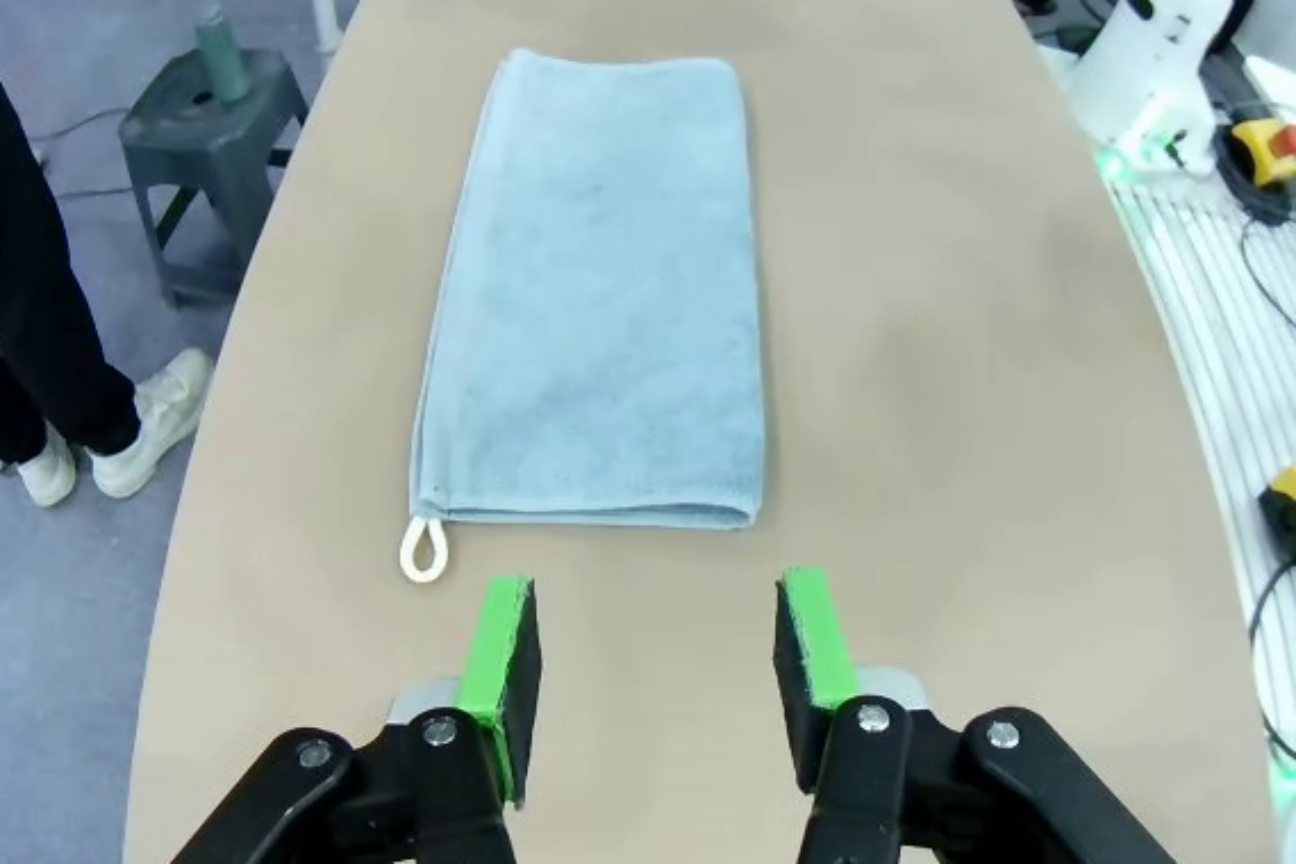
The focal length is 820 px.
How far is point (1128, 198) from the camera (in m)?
0.785
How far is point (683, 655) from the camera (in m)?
0.361
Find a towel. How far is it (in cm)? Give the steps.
Pixel: (599, 330)
Edges: (435, 315), (760, 331)
Apparent size = sqrt((760 - 435)^2 + (331 - 315)^2) = 325 px
Physical size: about 17.9 cm
Depth = focal length * physical size / apparent size = 820 * 17.9 / 325 = 45.2 cm
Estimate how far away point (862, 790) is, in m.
0.088
